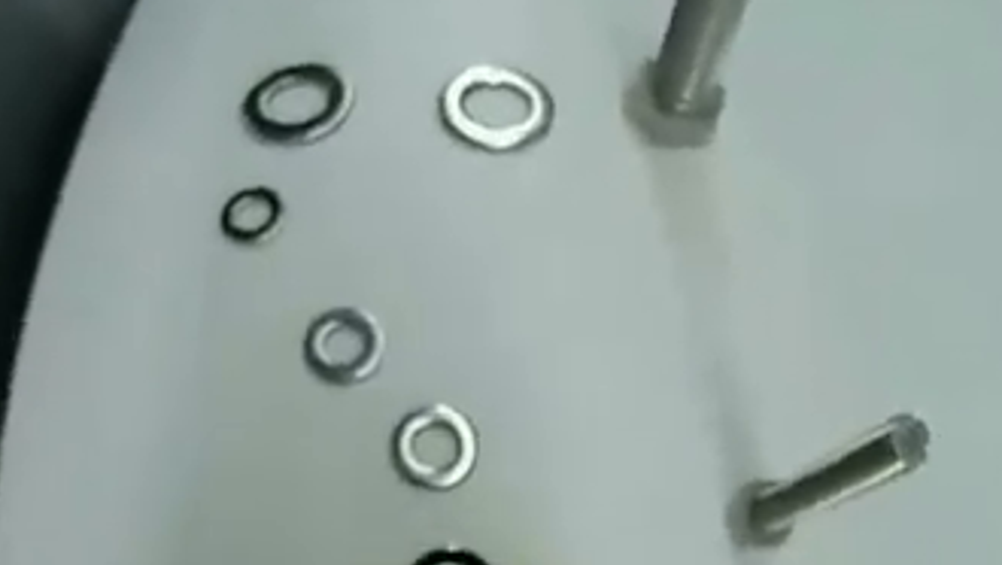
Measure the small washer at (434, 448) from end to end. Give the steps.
Real size ≈ 1.9 cm
Endpoints: (434, 405), (434, 487)
Size in the image = 487 − 405 = 82 px
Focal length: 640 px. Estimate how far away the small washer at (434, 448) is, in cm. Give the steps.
Depth = focal length × real size / size in the image = 640 × 1.9 / 82 = 14.8 cm
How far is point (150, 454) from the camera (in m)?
0.144
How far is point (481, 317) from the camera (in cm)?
15.9
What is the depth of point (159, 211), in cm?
18.1
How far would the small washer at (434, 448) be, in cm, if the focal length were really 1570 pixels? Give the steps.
Depth = focal length × real size / size in the image = 1570 × 1.9 / 82 = 36.4 cm
